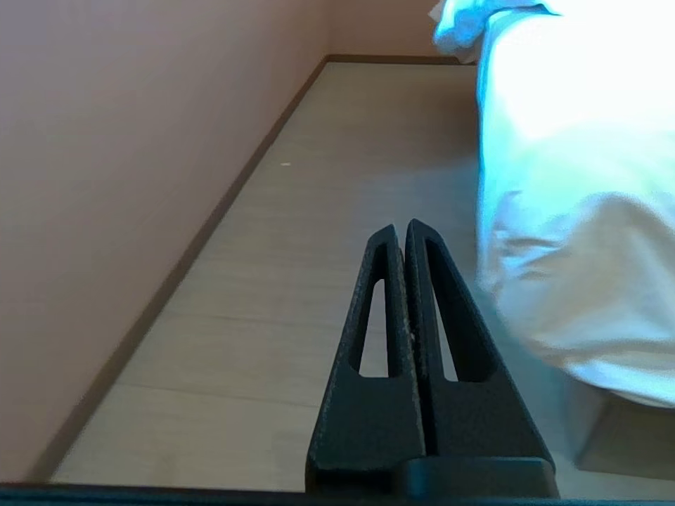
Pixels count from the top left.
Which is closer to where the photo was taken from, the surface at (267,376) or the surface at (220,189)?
The surface at (267,376).

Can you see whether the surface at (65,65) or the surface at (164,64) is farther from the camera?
The surface at (164,64).

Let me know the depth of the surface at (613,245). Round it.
17in.

